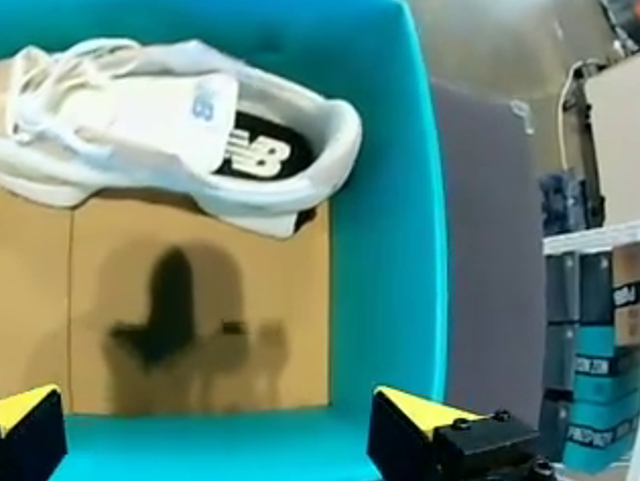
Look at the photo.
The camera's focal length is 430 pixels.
The range from the camera to the shoe near x=153, y=136 is 0.22 meters.
The photo places point x=317, y=147 at a depth of 0.30 meters.
The distance separating point x=362, y=96 and the shoe near x=153, y=136 is roughly 0.17 meters.
The actual distance between point x=25, y=346 and point x=385, y=250 is close to 0.27 meters.
In this photo, of point x=25, y=346 and point x=482, y=130, the one closer to the camera is point x=25, y=346.
